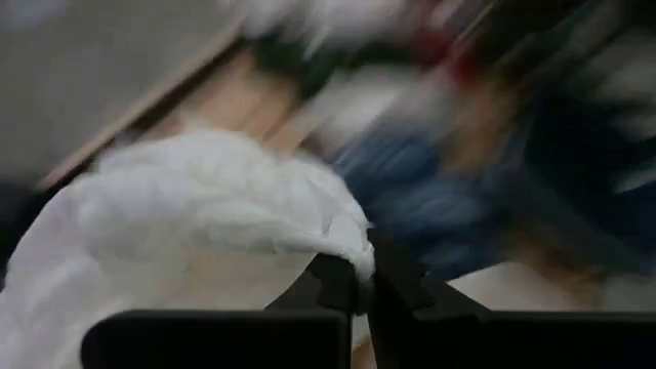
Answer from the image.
How much distance separates the camera from the surface at column 548, row 85?
Close to 544 mm.
the camera and the surface at column 131, row 117 less than 1000 mm apart?
Yes.
The surface at column 450, row 296 is how far from the camera?
Maybe 63 mm.
Checking: how far is the surface at column 160, row 70 from my camera right now?
Approximately 541 mm.
